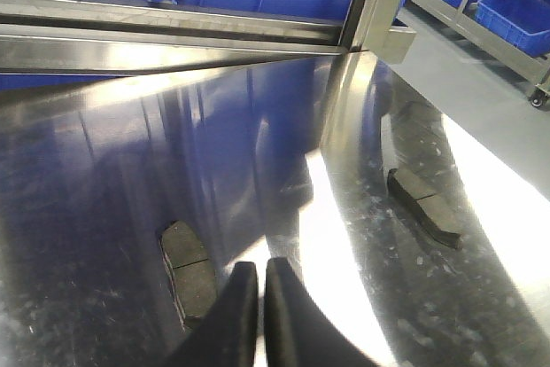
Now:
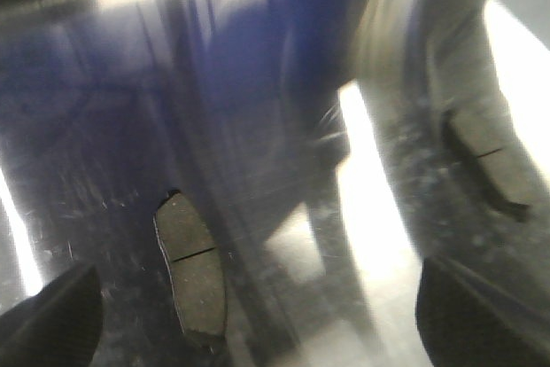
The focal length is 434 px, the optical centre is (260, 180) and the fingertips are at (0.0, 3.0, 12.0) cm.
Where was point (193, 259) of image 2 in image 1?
[191, 266]
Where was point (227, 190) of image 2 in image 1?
[216, 221]
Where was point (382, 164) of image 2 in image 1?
[337, 206]
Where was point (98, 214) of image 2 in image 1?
[114, 237]
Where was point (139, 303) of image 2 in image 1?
[146, 300]
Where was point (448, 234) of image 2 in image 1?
[396, 256]
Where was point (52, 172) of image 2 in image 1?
[78, 208]
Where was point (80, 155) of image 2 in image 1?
[100, 196]
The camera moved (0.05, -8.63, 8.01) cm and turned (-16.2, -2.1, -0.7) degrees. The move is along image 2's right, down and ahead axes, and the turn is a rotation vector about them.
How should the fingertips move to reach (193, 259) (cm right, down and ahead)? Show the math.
Match in image 1: (191, 266)
Lens distortion: small
Without the rotation = (191, 266) rotated by (16.2, 2.1, 0.7) degrees = (208, 141)
Parallax in y = 141 - 259 = -118 px
Pixels from centre = 141 - 180 = -39 px
Depth = (focal length * move down - pixels from centre * move ahead) / parallax = (434 * (-8.63) - (-39) * 8.01) / (-118) = (-3745.42 - (-312.39)) / (-118) = -3433.03 / (-118) = 29.1 cm
Right of the camera = (x - centre x) * depth / focal length = (193 - 260) * 29.1 / 434 = -4.5 cm
Down from the camera = (y - centre y) * depth / focal length = (259 - 180) * 29.1 / 434 = 5.3 cm
From the fingertips = (right, down, depth) - fingertips = (-4.5, 5.3, 29.1) - (0.0, 3.0, 12.0) = (-4.5, 2.3, 17.1) cm
Between the fingers? no
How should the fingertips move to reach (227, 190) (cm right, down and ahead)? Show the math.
Match in image 1: (216, 221)
Lens distortion: small
Without the rotation = (216, 221) rotated by (16.2, 2.1, 0.7) degrees = (232, 97)
Parallax in y = 97 - 190 = -93 px
Pixels from centre = 97 - 180 = -83 px
Depth = (focal length * move down - pixels from centre * move ahead) / parallax = (434 * (-8.63) - (-83) * 8.01) / (-93) = (-3745.42 - (-664.83)) / (-93) = -3080.59 / (-93) = 33.1 cm
Right of the camera = (x - centre x) * depth / focal length = (227 - 260) * 33.1 / 434 = -2.5 cm
Down from the camera = (y - centre y) * depth / focal length = (190 - 180) * 33.1 / 434 = 0.8 cm
From the fingertips = (right, down, depth) - fingertips = (-2.5, 0.8, 33.1) - (0.0, 3.0, 12.0) = (-2.5, -2.2, 21.1) cm
Between the fingers? no
